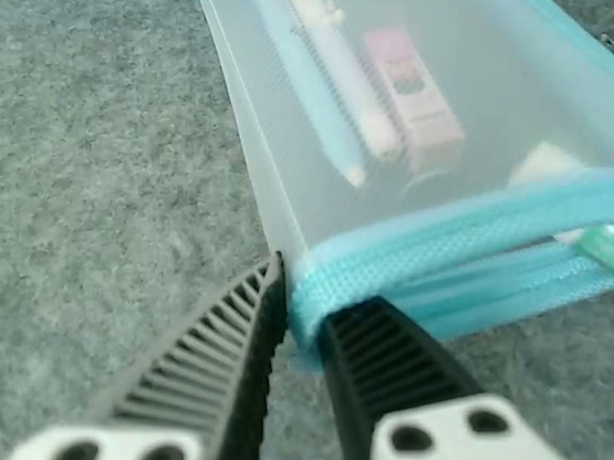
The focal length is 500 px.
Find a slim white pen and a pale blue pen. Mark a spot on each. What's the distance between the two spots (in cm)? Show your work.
Slim white pen: at (380, 134), depth ≈ 18.0 cm
Pale blue pen: at (335, 134), depth ≈ 18.1 cm
Gap in the image plane ≈ 1.6 cm
Depth gap = 18.1 - 18.0 = 0.1 cm
Distance = √(gap in the image plane² + depth gap²) = √(1.6² + 0.1²) = 1.6 cm
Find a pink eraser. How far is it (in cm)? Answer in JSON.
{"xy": [429, 125], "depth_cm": 18.1}
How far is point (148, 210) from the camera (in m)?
0.195
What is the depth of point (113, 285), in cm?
18.5
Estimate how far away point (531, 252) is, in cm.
14.1
